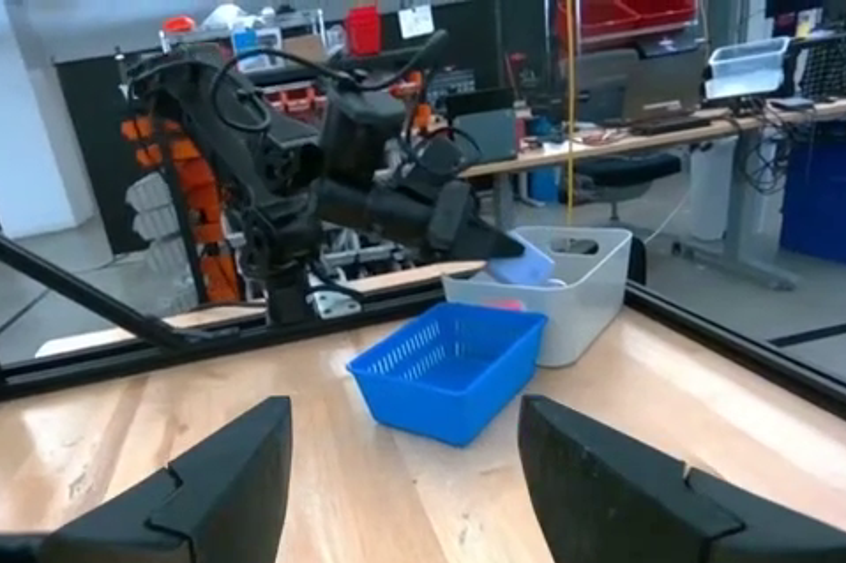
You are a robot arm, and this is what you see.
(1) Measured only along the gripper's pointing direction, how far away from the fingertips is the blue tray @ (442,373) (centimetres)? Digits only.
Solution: 39.4
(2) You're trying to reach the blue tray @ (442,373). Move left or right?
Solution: right
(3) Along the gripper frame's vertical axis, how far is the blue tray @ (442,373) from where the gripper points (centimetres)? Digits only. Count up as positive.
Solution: -18.4
